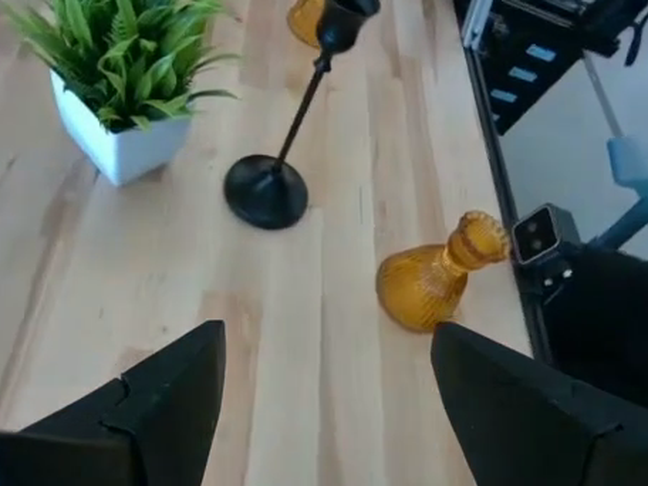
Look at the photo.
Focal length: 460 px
Compared with the fingertips, the white pot seen at <122, 142> sits off to the side by one hundred thirteen millimetres left.
To bring the jaws onto the white pot seen at <122, 142> vertically in the wrist view, the gripper should travel twenty-seven millimetres up.
Measured along the approach axis, the fingertips are short of the white pot seen at <122, 142> by one hundred ninety-two millimetres.
